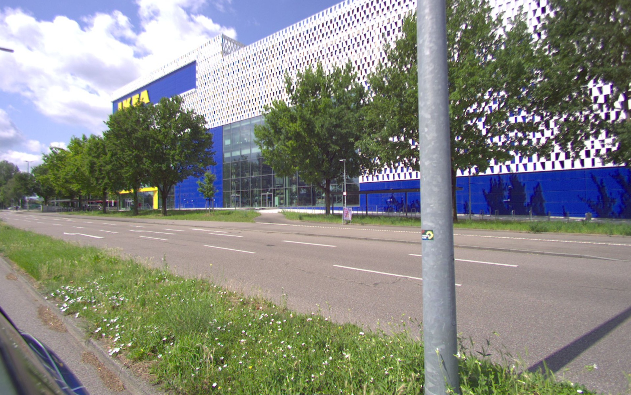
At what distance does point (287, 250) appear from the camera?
11.3 m

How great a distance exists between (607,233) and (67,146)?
66.5 m

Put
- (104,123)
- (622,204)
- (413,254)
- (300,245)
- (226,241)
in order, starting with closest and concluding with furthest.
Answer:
(413,254) → (300,245) → (226,241) → (622,204) → (104,123)

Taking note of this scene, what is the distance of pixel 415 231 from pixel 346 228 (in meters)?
4.41

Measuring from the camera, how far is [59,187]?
61477mm

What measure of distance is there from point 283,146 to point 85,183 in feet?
137

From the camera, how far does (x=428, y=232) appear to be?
17.8 metres

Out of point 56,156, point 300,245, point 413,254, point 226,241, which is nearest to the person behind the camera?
point 413,254

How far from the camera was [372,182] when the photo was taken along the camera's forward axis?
137ft

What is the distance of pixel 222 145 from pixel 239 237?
4749 centimetres

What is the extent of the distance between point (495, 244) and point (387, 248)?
4.45 m

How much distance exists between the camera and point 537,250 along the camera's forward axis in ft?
37.2

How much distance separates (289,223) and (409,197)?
703 inches

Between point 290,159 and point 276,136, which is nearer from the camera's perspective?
point 290,159

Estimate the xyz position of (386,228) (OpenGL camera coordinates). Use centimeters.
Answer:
(479, -198, -2062)

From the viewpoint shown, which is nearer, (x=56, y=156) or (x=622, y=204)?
(x=622, y=204)

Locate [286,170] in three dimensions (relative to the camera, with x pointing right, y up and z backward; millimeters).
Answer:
(-2495, 2584, -33204)

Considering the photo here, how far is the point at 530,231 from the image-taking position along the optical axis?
16369 mm

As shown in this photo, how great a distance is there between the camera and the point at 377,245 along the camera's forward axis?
13.6 meters

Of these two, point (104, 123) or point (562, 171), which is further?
point (104, 123)

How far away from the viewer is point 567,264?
8763mm

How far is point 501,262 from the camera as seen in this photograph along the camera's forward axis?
29.9 feet

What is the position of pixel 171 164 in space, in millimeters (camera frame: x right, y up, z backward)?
(-16118, 3608, -38035)
